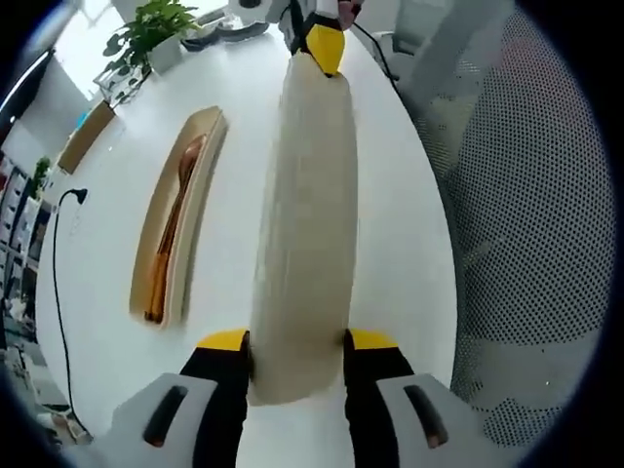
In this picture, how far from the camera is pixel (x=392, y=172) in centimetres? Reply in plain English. The estimated depth of pixel (x=392, y=172) from the camera is 15.6 centimeters.
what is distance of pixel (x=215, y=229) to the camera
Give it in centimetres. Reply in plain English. The distance from the camera to pixel (x=215, y=229) comes out to 15.8 centimeters.
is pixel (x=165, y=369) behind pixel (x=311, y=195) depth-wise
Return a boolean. true
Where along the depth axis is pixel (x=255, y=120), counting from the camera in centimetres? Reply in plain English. Relative to the camera, pixel (x=255, y=120) sits at a depth of 20.1 centimeters.
